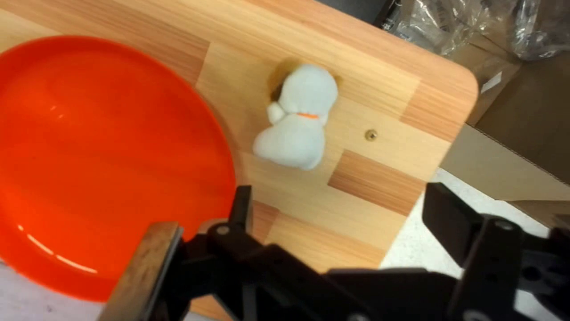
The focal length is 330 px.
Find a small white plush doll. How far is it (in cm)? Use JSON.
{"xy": [290, 143], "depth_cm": 19.8}
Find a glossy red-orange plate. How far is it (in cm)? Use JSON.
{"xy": [116, 158], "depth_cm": 23.2}
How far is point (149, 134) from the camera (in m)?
0.23
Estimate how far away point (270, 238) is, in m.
0.25
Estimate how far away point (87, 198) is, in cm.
24.0
